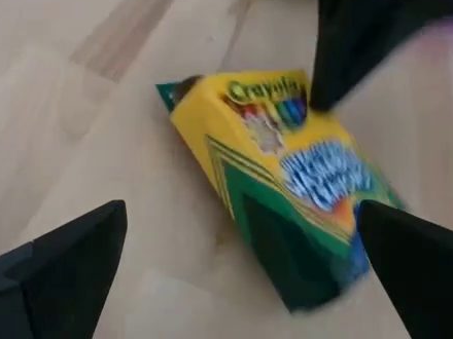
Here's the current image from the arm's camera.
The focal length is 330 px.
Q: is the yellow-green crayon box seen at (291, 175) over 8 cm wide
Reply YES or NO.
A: YES
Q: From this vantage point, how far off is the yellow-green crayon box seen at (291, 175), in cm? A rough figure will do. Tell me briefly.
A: Its depth is about 14 cm.
